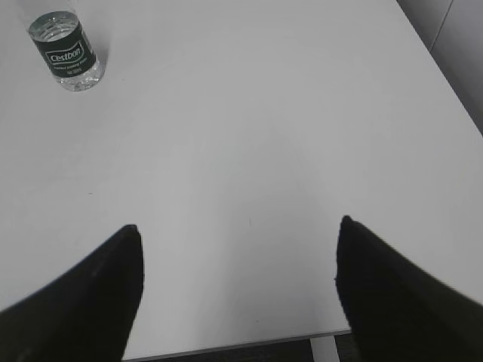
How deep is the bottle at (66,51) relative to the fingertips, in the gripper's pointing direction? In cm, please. 36.7 centimeters ahead.
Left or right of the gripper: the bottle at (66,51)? Left, that's it.
